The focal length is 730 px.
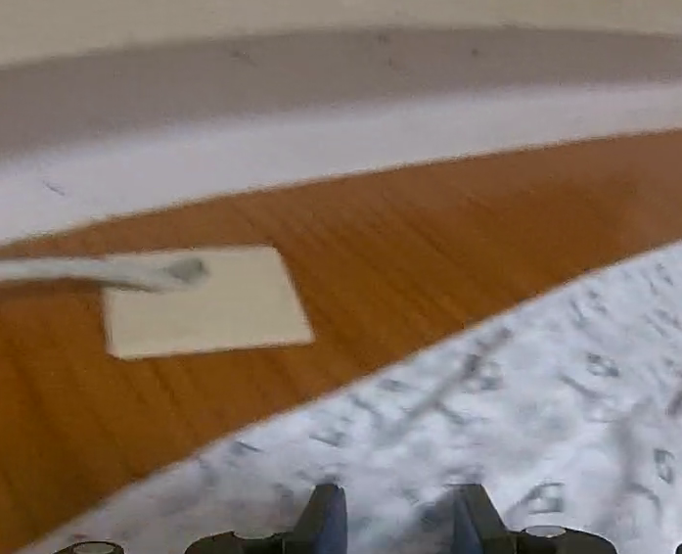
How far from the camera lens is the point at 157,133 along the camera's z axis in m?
0.284

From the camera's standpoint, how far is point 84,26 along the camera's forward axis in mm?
201

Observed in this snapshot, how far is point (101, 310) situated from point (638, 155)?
0.354m

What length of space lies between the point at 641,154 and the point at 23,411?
1.310 feet

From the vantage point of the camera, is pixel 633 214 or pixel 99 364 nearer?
pixel 99 364

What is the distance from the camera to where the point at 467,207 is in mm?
346

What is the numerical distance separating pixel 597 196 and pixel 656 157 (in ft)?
0.347

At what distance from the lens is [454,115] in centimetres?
37.3

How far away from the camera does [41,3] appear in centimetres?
18.9

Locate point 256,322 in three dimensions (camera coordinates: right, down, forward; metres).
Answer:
(-0.029, 0.015, 0.253)

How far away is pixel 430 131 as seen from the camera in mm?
369

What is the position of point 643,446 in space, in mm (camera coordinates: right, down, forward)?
(73, 41, 166)

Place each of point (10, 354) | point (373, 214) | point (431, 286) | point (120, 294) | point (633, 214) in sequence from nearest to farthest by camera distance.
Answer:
point (10, 354) < point (120, 294) < point (431, 286) < point (373, 214) < point (633, 214)

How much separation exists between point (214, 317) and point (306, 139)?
112mm

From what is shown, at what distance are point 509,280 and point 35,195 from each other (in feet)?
0.634

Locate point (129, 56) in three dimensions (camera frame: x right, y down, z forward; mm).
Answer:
(-80, -83, 260)

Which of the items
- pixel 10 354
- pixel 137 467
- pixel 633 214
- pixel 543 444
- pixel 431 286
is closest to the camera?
pixel 543 444

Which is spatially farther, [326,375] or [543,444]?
[326,375]

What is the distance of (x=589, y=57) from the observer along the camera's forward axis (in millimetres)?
409

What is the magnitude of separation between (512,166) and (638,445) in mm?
248

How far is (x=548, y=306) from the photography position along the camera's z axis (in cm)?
27.6

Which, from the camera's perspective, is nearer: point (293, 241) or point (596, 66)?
point (293, 241)

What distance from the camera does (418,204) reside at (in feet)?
1.116
